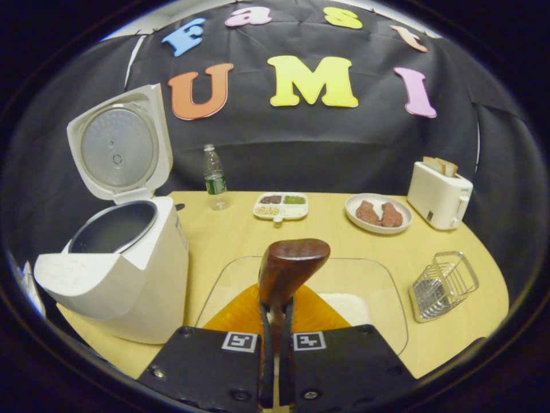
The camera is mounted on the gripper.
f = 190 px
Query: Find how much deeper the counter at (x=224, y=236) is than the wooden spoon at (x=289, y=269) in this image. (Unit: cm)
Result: 35.4 cm
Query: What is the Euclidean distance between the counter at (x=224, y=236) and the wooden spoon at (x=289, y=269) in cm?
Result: 37.9 cm
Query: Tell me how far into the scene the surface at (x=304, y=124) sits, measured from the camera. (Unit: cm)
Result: 63.0 cm
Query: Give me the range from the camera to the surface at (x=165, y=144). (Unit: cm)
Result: 25.3 cm
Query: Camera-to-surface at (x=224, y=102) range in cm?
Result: 60.7 cm
